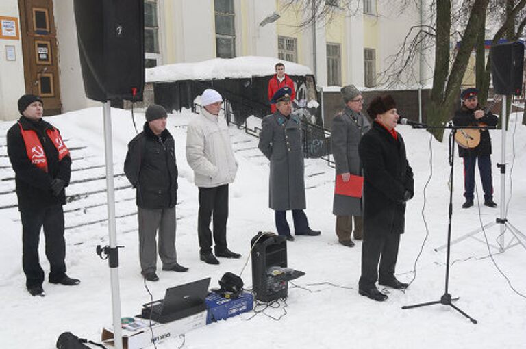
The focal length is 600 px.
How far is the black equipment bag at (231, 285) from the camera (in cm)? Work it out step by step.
Edges: (229, 271), (229, 297)
Real size ~ 22.9 cm
Size in the image = 297 - 271 = 26 px
Distance from the camera = focal length * real size / size in the image = 600 * 22.9 / 26 = 528.5 cm
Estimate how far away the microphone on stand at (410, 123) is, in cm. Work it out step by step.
Edges: (398, 119), (426, 127)
Real size ~ 24.9 cm
Size in the image = sqrt((426 - 398)**2 + (127 - 119)**2) = 29 px
Distance from the camera = focal length * real size / size in the image = 600 * 24.9 / 29 = 515.2 cm
